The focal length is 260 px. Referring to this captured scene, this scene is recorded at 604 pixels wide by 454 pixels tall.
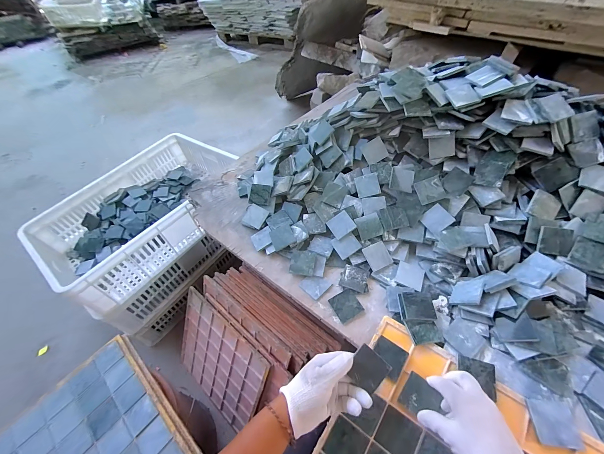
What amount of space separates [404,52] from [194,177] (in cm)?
93.0

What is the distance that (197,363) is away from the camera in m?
0.790

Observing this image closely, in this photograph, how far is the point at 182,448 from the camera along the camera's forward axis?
1.445 feet

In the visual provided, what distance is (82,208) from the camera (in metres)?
0.812

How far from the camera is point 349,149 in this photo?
0.595 meters

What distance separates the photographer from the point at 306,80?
5.628 ft

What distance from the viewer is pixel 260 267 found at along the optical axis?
556mm

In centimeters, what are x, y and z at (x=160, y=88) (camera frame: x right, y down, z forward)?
(-110.2, -107.4, 200.7)

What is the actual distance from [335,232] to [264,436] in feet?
1.167

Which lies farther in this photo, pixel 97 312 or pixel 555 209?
pixel 97 312

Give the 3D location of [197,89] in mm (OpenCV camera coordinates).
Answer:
(-832, -1097, 2056)

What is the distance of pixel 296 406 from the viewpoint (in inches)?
12.32

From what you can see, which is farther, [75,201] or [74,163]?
[74,163]

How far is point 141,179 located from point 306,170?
0.668m

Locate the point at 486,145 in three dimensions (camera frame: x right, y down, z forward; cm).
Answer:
(36.5, -16.0, 51.0)

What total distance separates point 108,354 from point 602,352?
2.851 ft

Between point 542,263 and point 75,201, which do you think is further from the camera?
point 75,201

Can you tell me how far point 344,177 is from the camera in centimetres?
58.8

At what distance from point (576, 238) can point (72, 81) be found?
3032 millimetres

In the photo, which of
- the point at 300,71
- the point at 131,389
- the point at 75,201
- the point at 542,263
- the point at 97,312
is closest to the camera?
the point at 542,263

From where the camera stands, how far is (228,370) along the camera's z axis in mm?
704

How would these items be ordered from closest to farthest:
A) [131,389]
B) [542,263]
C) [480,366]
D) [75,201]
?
[480,366]
[542,263]
[131,389]
[75,201]

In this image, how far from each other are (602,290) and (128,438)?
2.770 ft
